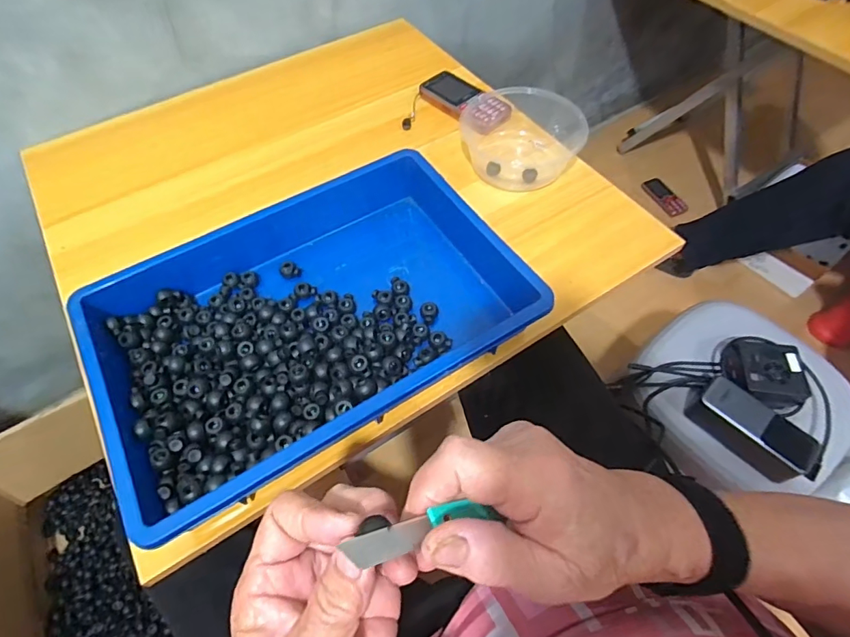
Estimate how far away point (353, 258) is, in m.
0.41
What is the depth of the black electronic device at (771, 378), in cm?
62.3
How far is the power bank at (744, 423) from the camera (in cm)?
57.1
